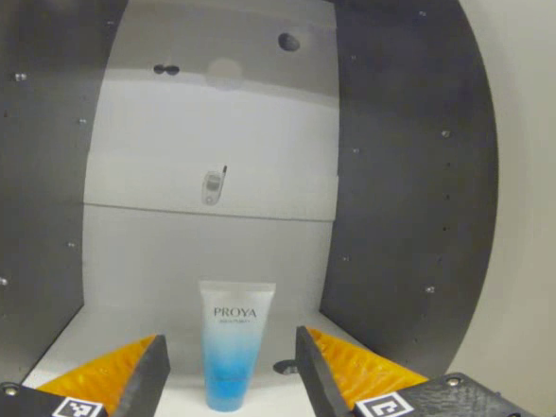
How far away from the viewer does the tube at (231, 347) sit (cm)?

Around 21.8 cm.

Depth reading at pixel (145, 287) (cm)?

Roughly 41.4 cm.

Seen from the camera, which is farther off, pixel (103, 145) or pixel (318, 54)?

That's pixel (318, 54).

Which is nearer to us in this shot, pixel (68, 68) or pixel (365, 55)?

Going with pixel (68, 68).

